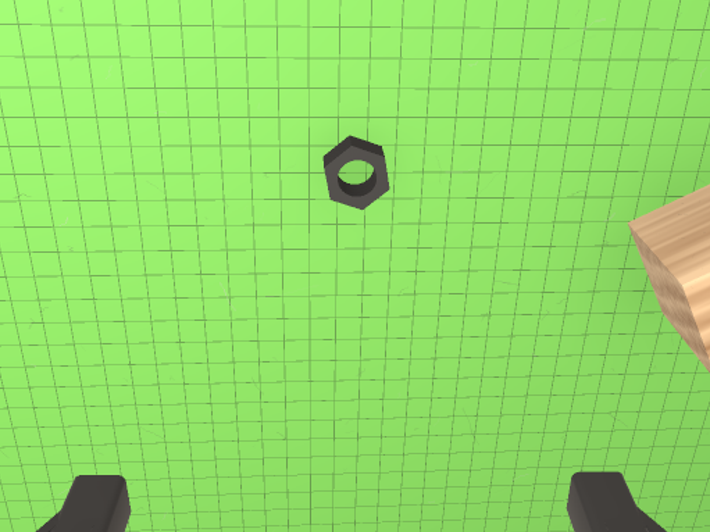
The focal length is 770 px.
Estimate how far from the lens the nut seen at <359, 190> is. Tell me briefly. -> About 24.7 cm from the camera.
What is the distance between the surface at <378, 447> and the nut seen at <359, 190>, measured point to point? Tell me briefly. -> I get 11.5 cm.
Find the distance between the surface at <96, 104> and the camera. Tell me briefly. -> It's roughly 23.4 cm from the lens.
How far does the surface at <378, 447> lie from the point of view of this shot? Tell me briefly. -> Roughly 30.8 cm from the viewpoint.
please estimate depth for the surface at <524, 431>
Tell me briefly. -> Looks like 30.9 cm.
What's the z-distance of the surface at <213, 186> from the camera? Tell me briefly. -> 24.9 cm.
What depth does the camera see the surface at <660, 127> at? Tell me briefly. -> Depth: 25.0 cm.
